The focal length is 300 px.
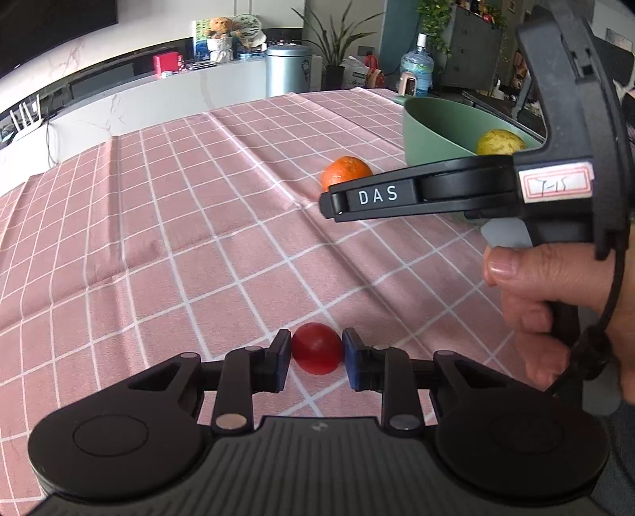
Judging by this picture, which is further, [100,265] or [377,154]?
[377,154]

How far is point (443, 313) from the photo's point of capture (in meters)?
0.194

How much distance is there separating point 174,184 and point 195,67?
1.506 m

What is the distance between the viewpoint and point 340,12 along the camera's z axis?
1.550 m

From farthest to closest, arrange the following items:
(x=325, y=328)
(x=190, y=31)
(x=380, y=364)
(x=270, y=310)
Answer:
(x=190, y=31), (x=270, y=310), (x=325, y=328), (x=380, y=364)

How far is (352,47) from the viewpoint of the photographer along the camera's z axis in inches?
74.09

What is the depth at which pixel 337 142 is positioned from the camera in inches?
14.41

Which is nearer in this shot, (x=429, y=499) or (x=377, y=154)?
(x=429, y=499)

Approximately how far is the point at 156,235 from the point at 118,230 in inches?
1.86

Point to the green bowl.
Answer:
[421, 135]

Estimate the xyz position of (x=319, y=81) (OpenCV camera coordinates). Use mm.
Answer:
(4, -1216, 1689)

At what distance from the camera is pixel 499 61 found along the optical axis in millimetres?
2408

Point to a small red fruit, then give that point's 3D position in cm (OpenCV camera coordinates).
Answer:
(318, 349), at (0.0, 4.0, 13.5)

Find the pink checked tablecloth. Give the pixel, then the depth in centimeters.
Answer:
(179,238), 22.4 centimeters

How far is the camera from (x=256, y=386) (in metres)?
0.100

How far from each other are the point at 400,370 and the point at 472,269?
178 mm

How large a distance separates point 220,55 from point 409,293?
177.7 cm

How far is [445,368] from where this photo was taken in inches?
3.32

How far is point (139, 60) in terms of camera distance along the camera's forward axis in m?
1.166

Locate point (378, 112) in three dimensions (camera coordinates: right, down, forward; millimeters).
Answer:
(107, -273, 473)

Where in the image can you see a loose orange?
(346,172)
